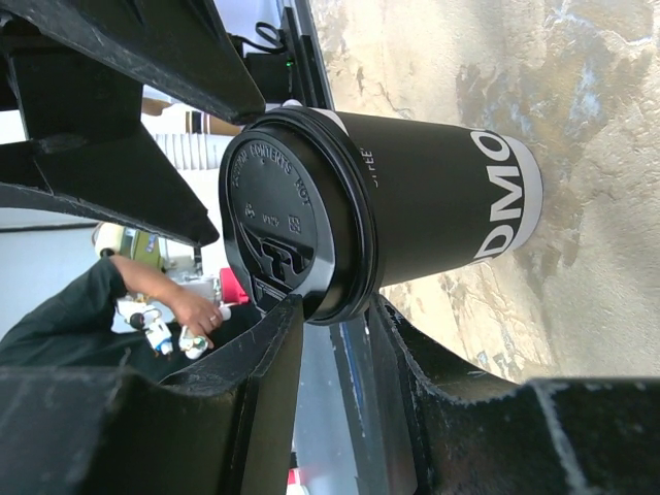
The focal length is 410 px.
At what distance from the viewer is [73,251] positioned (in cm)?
244.6

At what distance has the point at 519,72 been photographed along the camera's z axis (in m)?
0.190

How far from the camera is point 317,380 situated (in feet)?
1.937

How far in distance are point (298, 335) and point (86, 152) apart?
5.21 inches

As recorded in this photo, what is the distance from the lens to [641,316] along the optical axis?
0.478 feet

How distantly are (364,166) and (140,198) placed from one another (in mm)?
107

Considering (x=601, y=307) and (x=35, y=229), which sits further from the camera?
(x=35, y=229)

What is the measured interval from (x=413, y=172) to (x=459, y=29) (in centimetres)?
13.5

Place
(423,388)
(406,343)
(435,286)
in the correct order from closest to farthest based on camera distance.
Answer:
(423,388), (406,343), (435,286)

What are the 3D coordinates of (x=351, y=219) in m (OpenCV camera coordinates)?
(0.004, -0.011, 0.135)

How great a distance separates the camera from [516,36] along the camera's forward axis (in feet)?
0.620

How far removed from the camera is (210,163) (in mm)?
958

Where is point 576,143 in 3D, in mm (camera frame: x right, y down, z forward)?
(98, -45, 164)

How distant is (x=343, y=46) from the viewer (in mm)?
395

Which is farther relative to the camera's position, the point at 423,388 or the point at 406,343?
the point at 406,343

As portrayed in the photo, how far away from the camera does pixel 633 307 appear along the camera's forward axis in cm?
14.8

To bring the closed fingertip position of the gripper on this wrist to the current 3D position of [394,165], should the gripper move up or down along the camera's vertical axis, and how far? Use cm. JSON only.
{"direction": "up", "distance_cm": 4.9}

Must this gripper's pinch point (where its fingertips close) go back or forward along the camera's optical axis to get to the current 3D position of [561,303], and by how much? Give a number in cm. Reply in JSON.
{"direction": "forward", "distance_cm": 3.0}

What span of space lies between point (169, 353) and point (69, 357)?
26.3cm

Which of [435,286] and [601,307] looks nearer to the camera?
[601,307]

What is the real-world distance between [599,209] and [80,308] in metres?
1.274

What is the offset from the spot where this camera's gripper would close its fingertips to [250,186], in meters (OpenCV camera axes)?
(-0.034, -0.045, 0.014)

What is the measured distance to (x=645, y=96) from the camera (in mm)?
138

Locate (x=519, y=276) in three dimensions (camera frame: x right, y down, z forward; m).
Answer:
(0.091, 0.012, 0.203)

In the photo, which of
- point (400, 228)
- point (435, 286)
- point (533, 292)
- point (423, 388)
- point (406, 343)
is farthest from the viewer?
point (435, 286)

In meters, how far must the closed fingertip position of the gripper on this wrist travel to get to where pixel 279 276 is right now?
0.027

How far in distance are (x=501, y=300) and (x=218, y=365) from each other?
0.175m
